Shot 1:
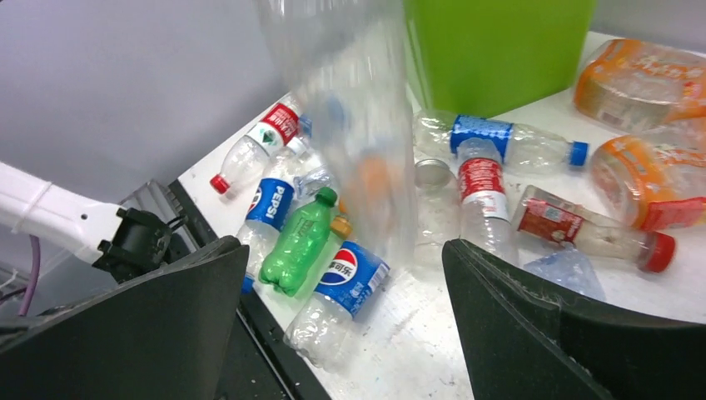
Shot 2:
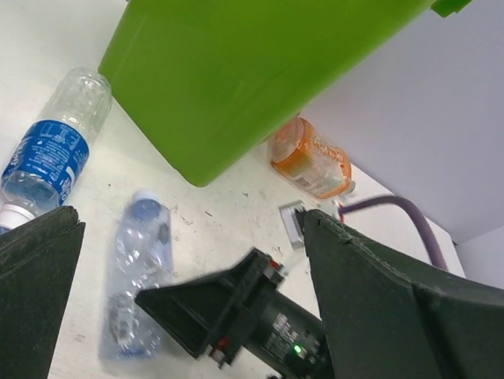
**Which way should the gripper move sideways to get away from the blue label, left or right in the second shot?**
right

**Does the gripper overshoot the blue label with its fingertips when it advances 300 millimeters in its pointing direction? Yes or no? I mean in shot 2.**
Yes

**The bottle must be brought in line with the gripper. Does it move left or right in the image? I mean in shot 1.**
left

